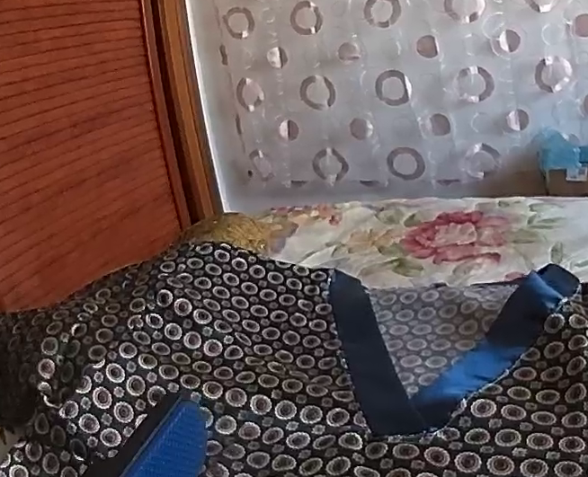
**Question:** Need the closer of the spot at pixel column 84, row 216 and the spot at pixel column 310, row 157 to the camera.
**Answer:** The closer one is the spot at pixel column 84, row 216.

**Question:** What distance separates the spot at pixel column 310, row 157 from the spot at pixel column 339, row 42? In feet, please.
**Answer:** Best guess: 1.6 feet.

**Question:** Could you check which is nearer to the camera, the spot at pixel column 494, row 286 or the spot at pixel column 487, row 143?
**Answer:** The closer one is the spot at pixel column 494, row 286.

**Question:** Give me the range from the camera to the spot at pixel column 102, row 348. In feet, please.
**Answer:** Approximately 1.4 feet.

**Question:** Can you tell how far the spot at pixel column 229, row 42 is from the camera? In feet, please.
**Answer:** About 7.6 feet from the camera.

